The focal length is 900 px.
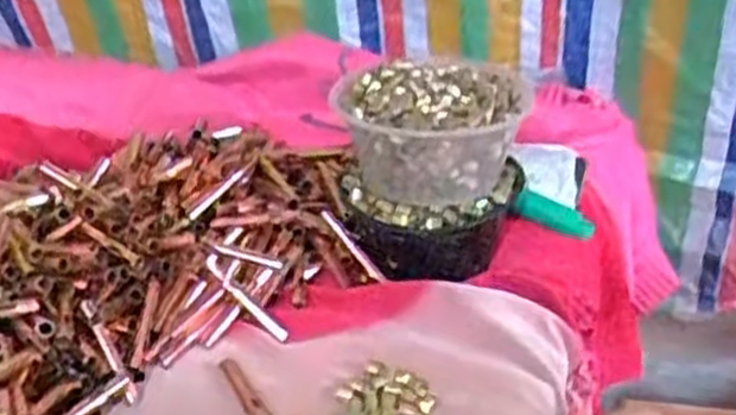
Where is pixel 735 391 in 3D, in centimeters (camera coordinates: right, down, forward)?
(53.7, 26.9, 129.1)

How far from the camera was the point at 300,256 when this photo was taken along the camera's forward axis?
31.31 inches

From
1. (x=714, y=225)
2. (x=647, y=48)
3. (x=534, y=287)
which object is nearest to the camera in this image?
(x=534, y=287)

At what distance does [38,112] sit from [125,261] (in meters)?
0.358

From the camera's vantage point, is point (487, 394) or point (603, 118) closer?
point (487, 394)

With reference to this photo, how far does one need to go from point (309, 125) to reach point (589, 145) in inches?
11.84

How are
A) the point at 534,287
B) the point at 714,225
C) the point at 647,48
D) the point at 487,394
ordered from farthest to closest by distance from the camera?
the point at 714,225, the point at 647,48, the point at 534,287, the point at 487,394

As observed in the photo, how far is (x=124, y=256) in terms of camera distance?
726mm

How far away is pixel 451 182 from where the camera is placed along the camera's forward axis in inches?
29.01

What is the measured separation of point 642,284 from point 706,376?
0.331 meters

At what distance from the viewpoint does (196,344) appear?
0.719 metres

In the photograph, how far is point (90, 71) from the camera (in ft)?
3.401

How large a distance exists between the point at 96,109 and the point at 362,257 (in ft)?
1.318

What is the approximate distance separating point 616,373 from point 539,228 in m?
0.251

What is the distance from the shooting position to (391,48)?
105.4cm

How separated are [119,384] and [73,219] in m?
0.149

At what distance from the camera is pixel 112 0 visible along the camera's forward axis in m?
1.079

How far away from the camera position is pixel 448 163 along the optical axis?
0.720 meters

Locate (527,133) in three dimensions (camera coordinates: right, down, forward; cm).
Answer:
(17.3, -7.9, 97.6)

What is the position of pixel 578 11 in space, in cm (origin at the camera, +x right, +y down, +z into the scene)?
(23.2, -21.6, 99.8)

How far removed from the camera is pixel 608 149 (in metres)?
1.016

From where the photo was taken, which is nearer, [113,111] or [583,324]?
[583,324]

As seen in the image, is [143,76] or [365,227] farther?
[143,76]
